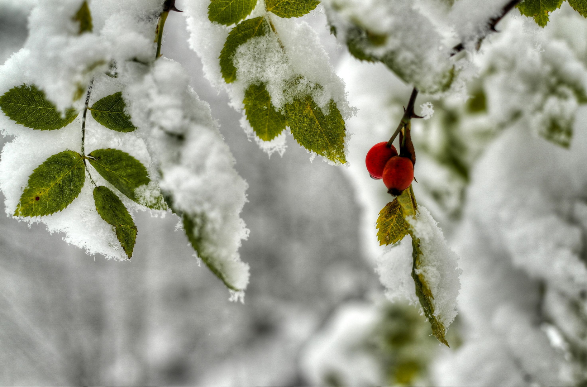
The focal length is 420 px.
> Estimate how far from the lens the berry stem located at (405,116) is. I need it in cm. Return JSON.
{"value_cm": 13.6}
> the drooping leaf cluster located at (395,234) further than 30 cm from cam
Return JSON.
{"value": false}
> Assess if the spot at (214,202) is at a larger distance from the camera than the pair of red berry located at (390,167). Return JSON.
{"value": false}
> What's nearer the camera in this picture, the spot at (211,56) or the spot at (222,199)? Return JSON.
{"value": "spot at (222,199)"}
